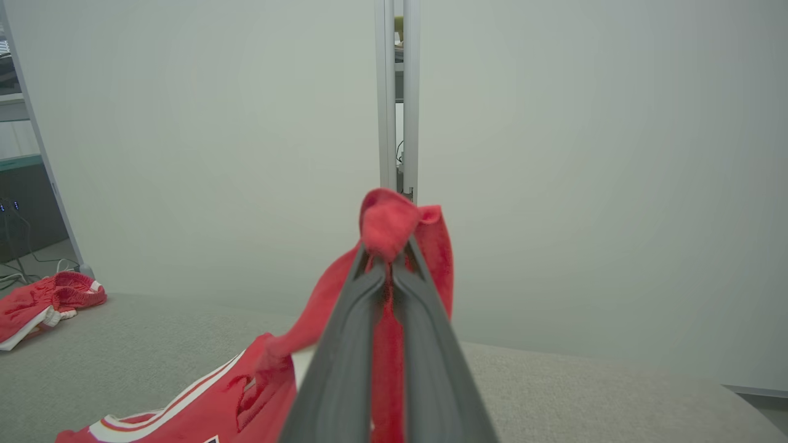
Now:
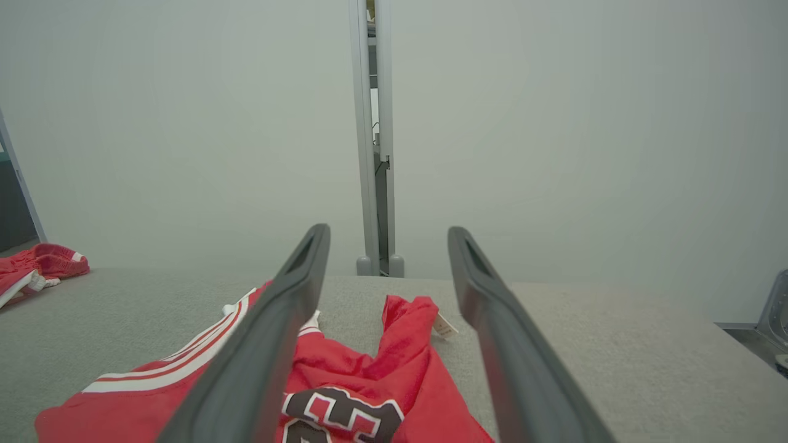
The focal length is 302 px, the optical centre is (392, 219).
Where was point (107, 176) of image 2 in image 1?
[132, 190]
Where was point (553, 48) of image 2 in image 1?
[602, 65]
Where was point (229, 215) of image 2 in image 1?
[248, 233]
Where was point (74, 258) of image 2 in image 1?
[92, 287]
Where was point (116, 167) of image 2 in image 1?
[140, 182]
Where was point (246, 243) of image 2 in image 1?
[264, 262]
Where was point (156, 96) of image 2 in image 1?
[176, 114]
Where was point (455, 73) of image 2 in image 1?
[487, 93]
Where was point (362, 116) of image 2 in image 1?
[385, 138]
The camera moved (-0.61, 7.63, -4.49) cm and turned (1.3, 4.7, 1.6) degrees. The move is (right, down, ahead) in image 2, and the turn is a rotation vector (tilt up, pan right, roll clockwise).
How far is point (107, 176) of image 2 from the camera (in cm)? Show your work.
In image 1: (132, 190)
Lens distortion: too large to triangulate
Depth by eye ~ 78.3 cm
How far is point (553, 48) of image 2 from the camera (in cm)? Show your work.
In image 1: (602, 65)
Lens distortion: small
With the camera's turn undone = (602, 65) rotated by (-1.3, -4.7, -1.6) degrees = (561, 76)
Disparity in y = 76 - 48 = 28 px
Pixels from centre = 76 - 219 = -143 px
Depth = (focal length * move down - pixels from centre * move ahead) / disparity = (302 * 7.63 - (-143) * (-4.49)) / 28 = (2304.26 - 642.07) / 28 = 1662.19 / 28 = 59.4 cm
